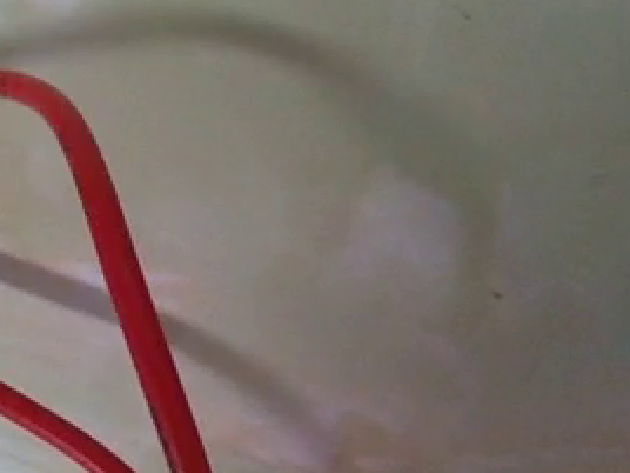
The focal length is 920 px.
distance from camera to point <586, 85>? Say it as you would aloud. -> Eleven centimetres
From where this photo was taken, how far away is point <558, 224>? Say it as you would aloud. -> Eleven centimetres
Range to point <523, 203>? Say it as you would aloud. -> Eleven centimetres
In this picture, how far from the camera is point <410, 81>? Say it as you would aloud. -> Eleven centimetres
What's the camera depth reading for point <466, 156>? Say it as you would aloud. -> Eleven centimetres
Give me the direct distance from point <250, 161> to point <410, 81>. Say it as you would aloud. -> Two centimetres
